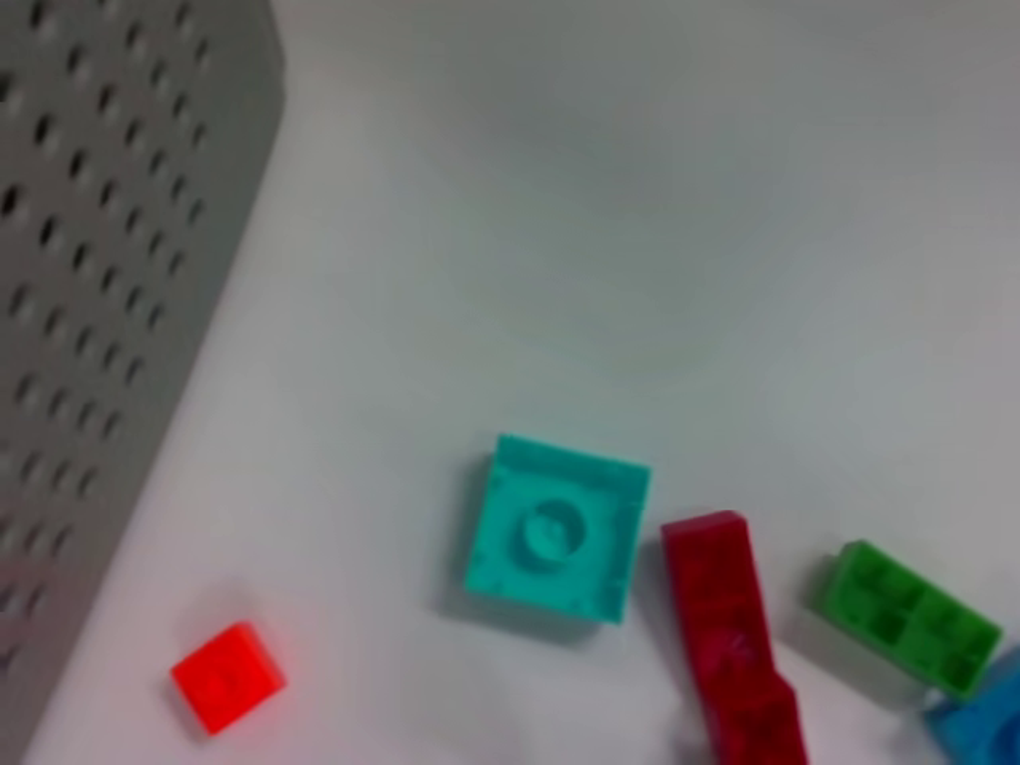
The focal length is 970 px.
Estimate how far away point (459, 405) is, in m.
0.205
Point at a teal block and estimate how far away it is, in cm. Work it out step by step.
Pixel: (561, 513)
Edge pixels: (542, 607), (577, 453)
Span in the image = sqrt((577 - 542)**2 + (607 - 453)**2) = 158 px
Real span ~ 3.1 cm
Distance from the camera = focal length * real span / span in the image = 970 * 3.1 / 158 = 19.0 cm
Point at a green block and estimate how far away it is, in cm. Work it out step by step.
Pixel: (936, 638)
Edge pixels: (884, 657), (931, 583)
Span in the image = sqrt((931 - 884)**2 + (657 - 583)**2) = 88 px
Real span ~ 1.7 cm
Distance from the camera = focal length * real span / span in the image = 970 * 1.7 / 88 = 18.7 cm
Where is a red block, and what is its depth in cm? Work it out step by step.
Pixel: (228, 676)
Edge pixels: (206, 645), (249, 709)
Span in the image = sqrt((249 - 206)**2 + (709 - 645)**2) = 77 px
Real span ~ 1.5 cm
Distance from the camera = focal length * real span / span in the image = 970 * 1.5 / 77 = 18.9 cm
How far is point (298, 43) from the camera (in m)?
0.219
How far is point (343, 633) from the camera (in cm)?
19.6
